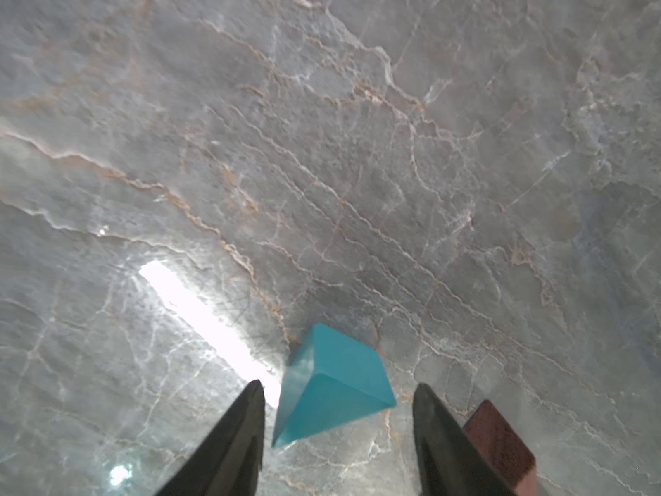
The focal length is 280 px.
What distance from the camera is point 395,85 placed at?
0.332 feet

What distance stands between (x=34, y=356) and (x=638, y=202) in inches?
9.95

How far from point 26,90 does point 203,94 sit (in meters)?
0.055

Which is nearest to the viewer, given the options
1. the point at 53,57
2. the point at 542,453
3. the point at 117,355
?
the point at 53,57

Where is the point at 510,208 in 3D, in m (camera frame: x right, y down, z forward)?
(0.075, -0.015, 0.114)

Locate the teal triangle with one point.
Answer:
[333,387]

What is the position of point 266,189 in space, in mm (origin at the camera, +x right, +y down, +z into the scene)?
(-24, -21, 104)

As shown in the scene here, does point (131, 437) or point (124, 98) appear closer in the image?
point (124, 98)

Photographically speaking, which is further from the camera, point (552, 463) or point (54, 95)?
point (552, 463)

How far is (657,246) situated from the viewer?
0.124m

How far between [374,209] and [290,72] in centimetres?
5.5

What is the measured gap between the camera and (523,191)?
0.371 feet

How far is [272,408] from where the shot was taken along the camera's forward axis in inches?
4.75

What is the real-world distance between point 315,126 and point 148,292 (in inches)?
3.36

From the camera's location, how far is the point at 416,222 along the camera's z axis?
0.366 feet

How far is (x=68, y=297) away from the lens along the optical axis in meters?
0.105

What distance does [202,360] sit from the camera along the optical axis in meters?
0.114

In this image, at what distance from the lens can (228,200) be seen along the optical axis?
4.07 inches
